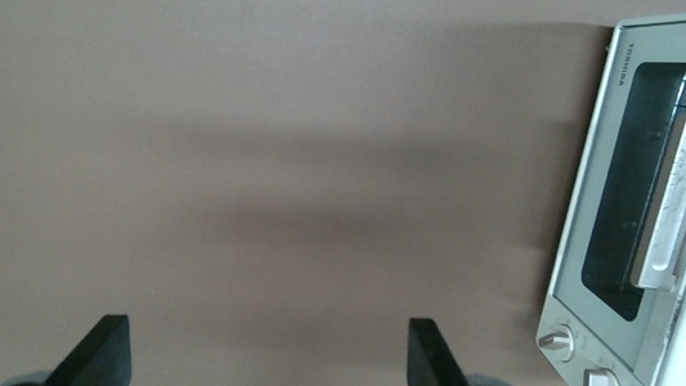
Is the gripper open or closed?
It's open.

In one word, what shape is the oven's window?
Rectangular

Measure the sideways offset of the satin steel bar handle at column 681, row 202 from the jaws. (Unit: cm) Format: JSON Count right as positive.
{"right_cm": 28.4}

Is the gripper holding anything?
No, there is nothing between its fingers.

